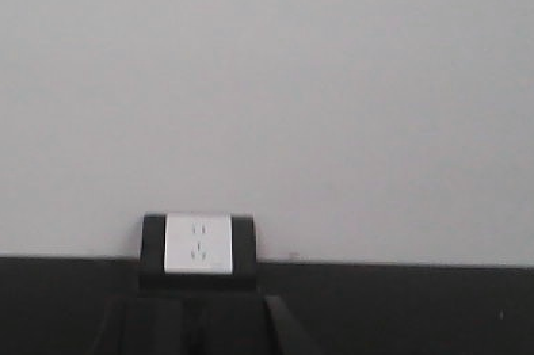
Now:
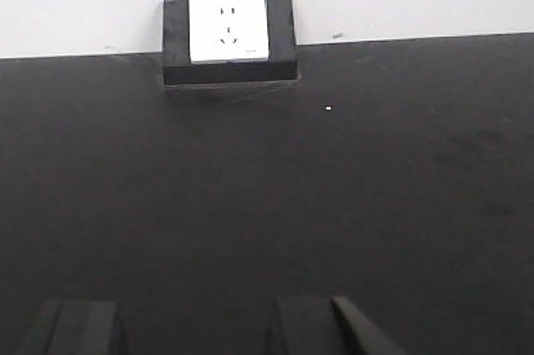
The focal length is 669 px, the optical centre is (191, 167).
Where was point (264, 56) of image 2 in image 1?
[228, 270]
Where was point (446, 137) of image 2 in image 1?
out of view
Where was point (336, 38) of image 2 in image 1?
[293, 258]
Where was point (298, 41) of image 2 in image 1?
[259, 258]
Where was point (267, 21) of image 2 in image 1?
[232, 239]
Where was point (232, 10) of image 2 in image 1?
[203, 228]
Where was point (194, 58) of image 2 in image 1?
[167, 268]
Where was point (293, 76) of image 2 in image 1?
[253, 289]
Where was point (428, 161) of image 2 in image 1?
out of view
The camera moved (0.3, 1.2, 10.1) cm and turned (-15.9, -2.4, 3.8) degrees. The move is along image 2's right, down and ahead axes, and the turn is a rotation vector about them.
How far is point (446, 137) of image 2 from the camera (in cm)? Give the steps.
In image 1: out of view, so can't triangulate
Depth ≈ 61.6 cm
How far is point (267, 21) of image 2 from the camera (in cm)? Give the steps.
In image 1: (232, 239)
Lens distortion: small
Corrected for the turn = (232, 239) rotated by (15.9, 2.4, -3.8) degrees = (259, 48)
Shift in y = 48 − 21 = 27 px
Pixels from centre = 48 − 167 = -119 px
Depth = (focal length × move down − pixels from centre × move ahead) / shift = (669 × 1.2 − (-119) × 10.1) / 27 = (802.8 − (-1201.9)) / 27 = 2004.7 / 27 = 74.2 cm
